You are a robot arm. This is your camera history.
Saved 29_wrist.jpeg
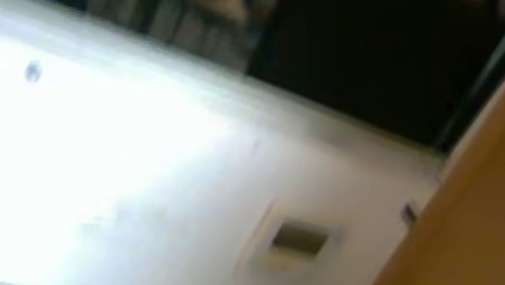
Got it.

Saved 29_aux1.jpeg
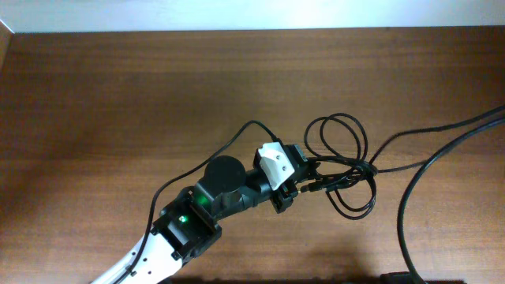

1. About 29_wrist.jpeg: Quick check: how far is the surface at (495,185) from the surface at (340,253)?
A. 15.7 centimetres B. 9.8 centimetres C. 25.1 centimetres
C.
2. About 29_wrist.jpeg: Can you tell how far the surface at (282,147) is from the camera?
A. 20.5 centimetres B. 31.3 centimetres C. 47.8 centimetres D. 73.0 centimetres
D.
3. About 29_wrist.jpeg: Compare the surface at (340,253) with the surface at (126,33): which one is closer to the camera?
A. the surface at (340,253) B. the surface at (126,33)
B.
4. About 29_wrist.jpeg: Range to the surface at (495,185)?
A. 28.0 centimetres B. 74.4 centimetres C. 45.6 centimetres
B.
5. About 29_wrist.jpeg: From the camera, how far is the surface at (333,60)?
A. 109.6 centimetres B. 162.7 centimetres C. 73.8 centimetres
C.
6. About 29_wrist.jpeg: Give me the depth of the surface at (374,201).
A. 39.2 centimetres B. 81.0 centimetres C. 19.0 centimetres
B.
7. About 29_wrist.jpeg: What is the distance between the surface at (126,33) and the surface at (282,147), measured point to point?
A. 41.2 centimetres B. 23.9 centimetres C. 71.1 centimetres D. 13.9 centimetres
B.
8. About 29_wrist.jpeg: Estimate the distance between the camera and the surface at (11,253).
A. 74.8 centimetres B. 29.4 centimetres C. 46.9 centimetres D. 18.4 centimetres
A.
